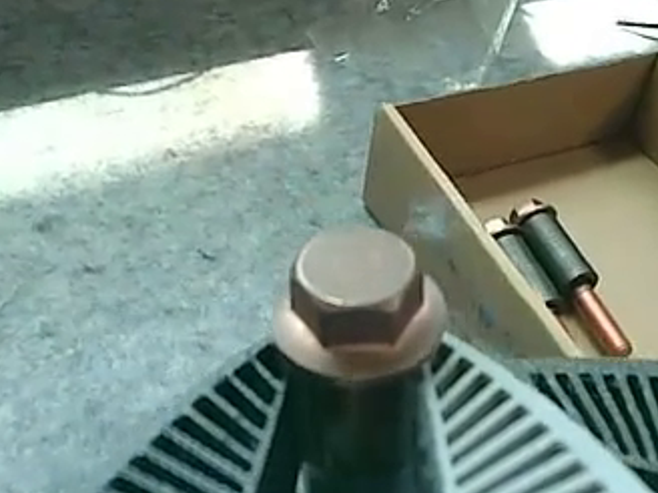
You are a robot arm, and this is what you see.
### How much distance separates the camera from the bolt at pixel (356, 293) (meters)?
0.106 meters

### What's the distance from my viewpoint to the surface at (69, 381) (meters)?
0.308 meters

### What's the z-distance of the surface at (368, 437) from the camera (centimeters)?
11.7 centimeters

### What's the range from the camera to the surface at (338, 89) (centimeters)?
44.4 centimeters

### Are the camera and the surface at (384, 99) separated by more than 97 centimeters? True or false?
false

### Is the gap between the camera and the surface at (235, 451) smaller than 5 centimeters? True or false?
false

